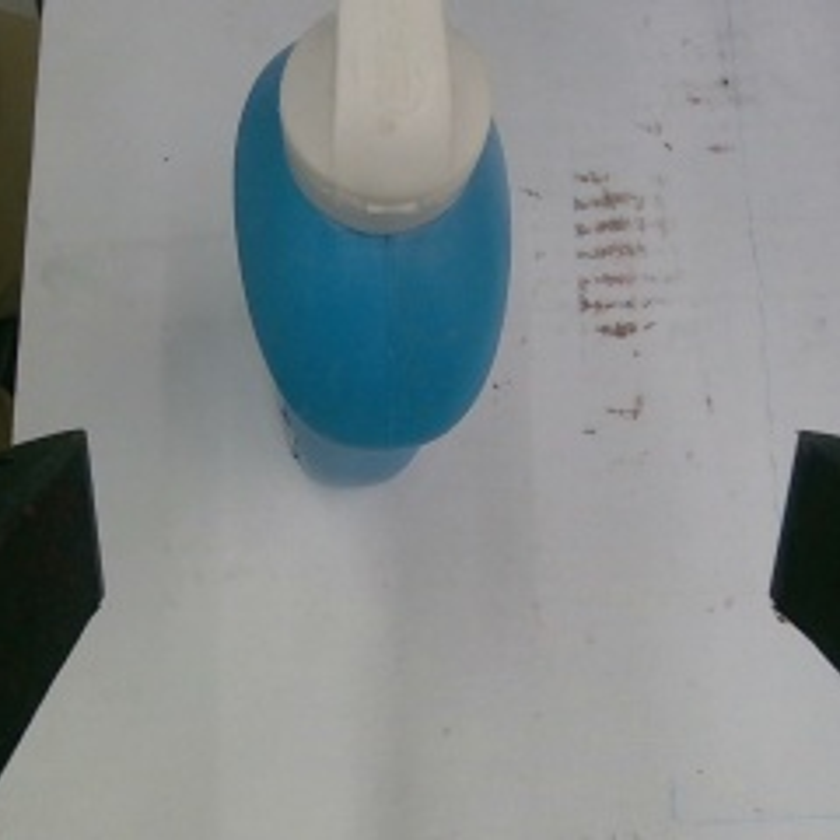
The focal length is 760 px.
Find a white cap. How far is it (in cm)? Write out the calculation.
Position in the image: (386, 110)
Edge pixels: (281, 117), (488, 117)
Apparent span = 488 − 281 = 207 px
Actual span ≈ 3.1 cm
Depth = focal length × actual span / apparent span = 760 × 3.1 / 207 = 11.4 cm
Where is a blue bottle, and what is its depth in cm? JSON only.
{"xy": [372, 176], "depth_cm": 11.4}
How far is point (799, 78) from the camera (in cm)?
33.2
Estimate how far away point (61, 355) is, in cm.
29.7
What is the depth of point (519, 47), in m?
0.327
